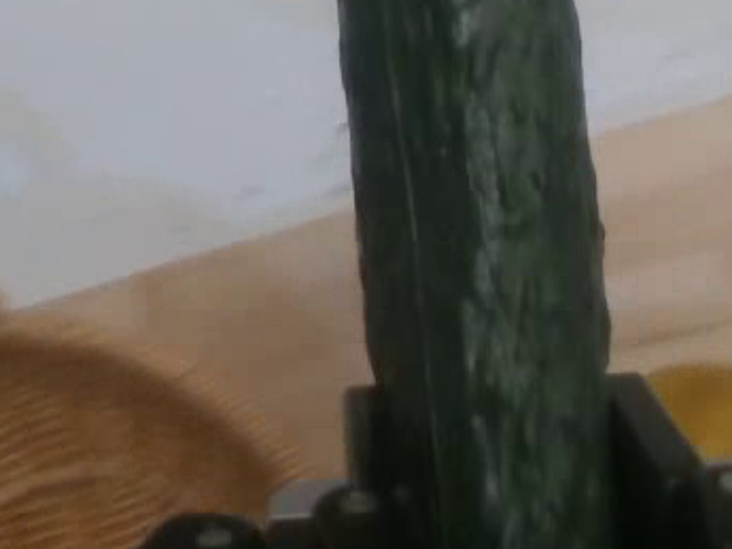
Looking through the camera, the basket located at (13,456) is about 42 centimetres away.
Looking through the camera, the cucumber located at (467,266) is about 15 centimetres away.
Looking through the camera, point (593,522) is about 15 centimetres away.
